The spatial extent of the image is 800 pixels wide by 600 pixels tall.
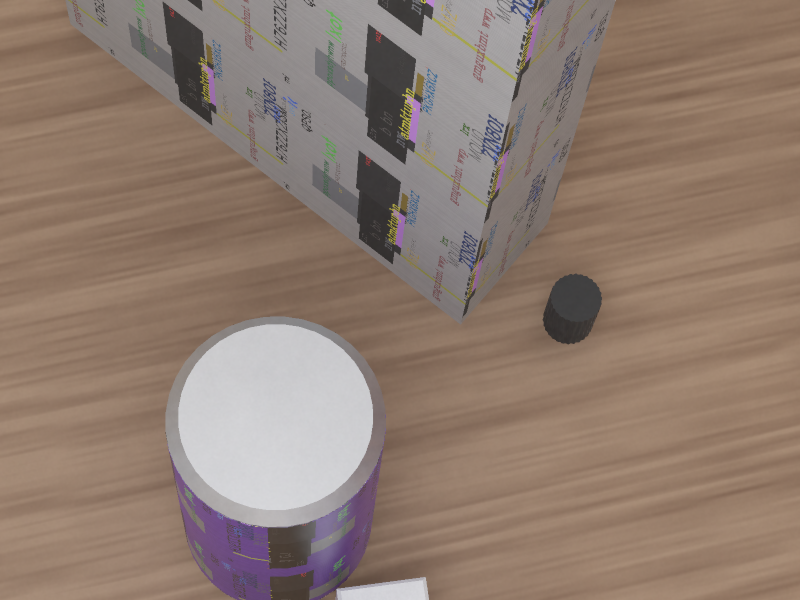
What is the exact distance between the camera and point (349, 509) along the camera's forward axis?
1.966ft

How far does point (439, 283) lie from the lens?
716 millimetres

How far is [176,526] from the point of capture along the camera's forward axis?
70.3cm

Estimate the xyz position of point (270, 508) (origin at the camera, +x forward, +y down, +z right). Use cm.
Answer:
(58.1, 6.1, -3.8)

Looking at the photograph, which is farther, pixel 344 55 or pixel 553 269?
pixel 553 269

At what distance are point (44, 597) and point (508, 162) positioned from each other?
22.8 centimetres

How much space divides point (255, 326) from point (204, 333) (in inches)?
5.15

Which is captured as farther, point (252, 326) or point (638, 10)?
point (638, 10)

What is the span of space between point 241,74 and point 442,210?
8.9 cm

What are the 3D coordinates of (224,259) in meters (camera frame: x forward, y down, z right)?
(0.740, -0.015, -0.065)

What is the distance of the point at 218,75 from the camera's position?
70.5cm

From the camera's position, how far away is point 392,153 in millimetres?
652

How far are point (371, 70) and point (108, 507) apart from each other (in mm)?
195

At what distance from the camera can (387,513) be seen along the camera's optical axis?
0.708 m

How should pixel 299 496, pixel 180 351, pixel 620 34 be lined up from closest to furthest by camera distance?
pixel 299 496 → pixel 180 351 → pixel 620 34

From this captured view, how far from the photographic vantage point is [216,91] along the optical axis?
2.358 ft

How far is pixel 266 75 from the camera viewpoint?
0.674 m
